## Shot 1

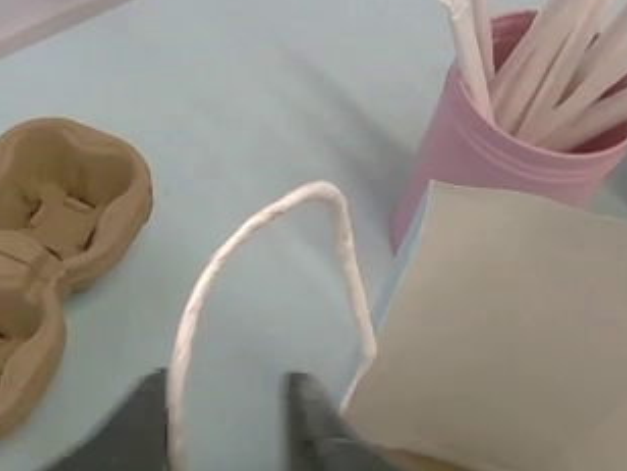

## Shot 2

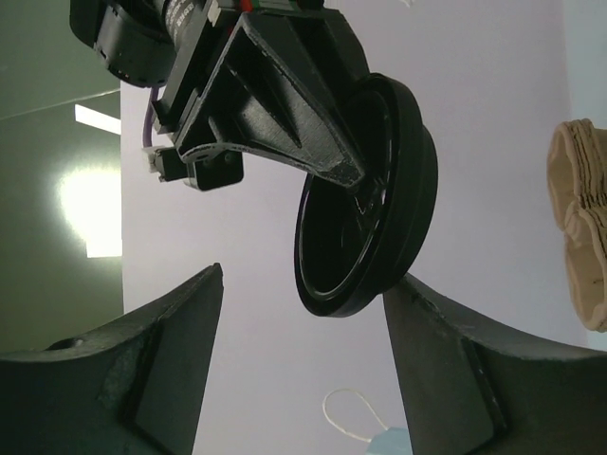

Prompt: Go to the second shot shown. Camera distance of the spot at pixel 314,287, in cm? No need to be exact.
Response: 15 cm

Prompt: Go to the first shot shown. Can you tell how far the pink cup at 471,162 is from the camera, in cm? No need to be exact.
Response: 45 cm

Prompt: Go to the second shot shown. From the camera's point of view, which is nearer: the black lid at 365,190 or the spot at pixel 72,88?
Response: The black lid at 365,190

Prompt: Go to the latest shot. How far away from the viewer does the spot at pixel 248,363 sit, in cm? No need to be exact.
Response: 77 cm

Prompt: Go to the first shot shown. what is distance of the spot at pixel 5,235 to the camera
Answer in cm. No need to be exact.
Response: 45 cm

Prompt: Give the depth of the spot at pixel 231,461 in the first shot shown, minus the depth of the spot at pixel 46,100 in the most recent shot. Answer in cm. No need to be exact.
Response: -131 cm

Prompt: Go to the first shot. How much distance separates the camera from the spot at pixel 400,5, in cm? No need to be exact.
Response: 71 cm

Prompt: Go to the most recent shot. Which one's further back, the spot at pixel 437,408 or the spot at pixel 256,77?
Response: The spot at pixel 256,77

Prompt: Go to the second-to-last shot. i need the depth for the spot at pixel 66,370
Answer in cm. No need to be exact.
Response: 47 cm

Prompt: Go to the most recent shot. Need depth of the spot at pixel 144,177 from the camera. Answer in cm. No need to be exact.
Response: 87 cm

